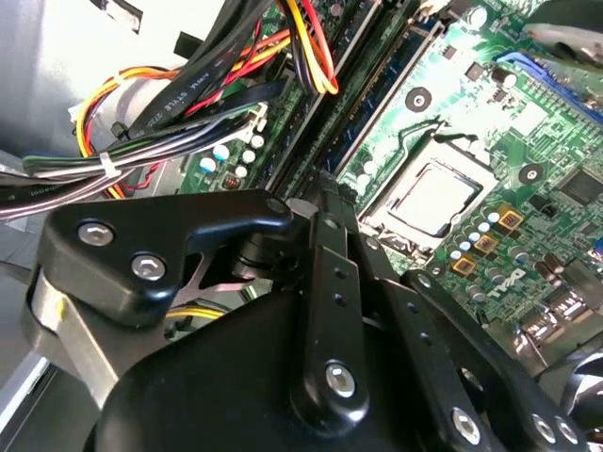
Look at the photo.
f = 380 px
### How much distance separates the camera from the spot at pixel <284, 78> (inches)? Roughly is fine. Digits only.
5

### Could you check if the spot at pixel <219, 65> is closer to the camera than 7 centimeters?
no

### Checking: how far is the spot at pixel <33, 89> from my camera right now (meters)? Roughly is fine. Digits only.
0.19

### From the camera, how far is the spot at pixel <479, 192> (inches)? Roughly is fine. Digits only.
8

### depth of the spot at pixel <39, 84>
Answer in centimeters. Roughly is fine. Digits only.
19

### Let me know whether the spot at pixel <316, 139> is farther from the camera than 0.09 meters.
yes

